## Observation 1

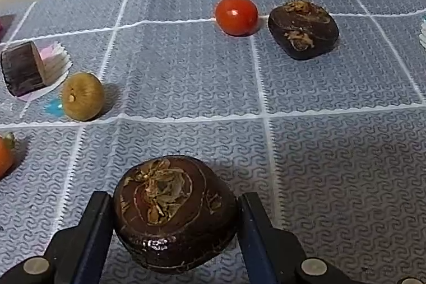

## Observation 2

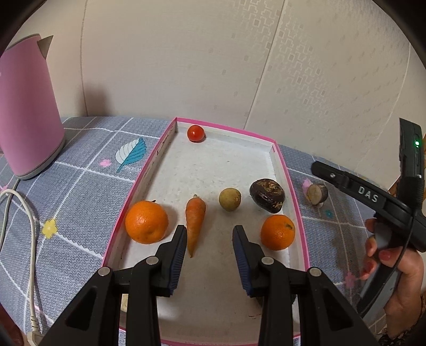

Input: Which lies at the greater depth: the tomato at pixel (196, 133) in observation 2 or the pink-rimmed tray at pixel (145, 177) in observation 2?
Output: The tomato
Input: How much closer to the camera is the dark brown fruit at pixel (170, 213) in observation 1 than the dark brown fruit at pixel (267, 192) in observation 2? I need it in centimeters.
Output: 8.6 centimetres
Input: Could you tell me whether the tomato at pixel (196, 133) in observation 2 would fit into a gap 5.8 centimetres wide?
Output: Yep
